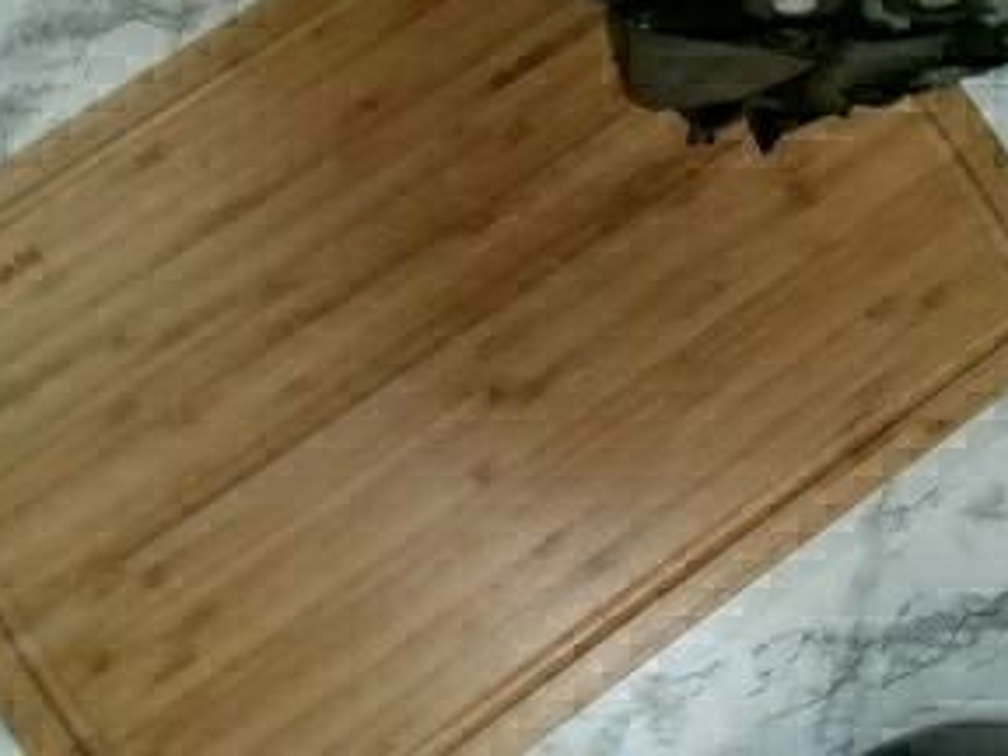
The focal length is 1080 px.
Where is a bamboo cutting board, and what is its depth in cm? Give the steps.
Location: (379, 372)
Endpoints: (242, 22), (644, 655)
Span in the image = √((644 - 242)² + (655 - 22)²) = 750 px
Real span ≈ 29.0 cm
Depth = focal length × real span / span in the image = 1080 × 29.0 / 750 = 41.8 cm
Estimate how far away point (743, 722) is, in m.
0.392
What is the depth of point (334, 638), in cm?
38.5
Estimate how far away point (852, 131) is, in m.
0.424
